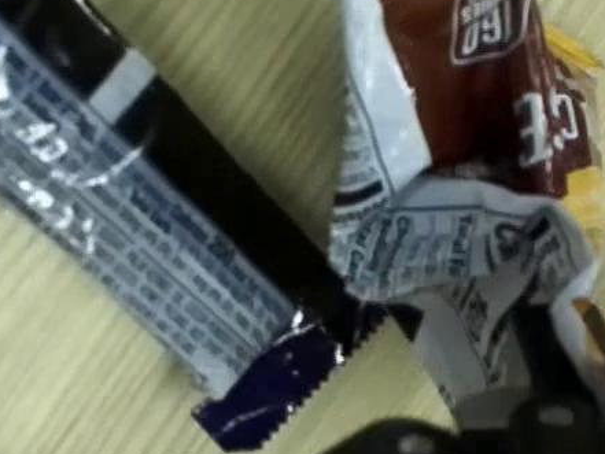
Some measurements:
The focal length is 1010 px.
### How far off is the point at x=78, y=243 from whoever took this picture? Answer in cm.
18.5 cm, roughly.

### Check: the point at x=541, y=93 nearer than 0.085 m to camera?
Nope.

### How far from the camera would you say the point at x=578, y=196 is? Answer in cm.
Depth: 16.2 cm.

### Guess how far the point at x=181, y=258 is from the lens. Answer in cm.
Looks like 19.3 cm.

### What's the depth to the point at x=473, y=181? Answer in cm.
16.0 cm or so.

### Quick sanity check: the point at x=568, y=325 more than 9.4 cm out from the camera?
Yep.

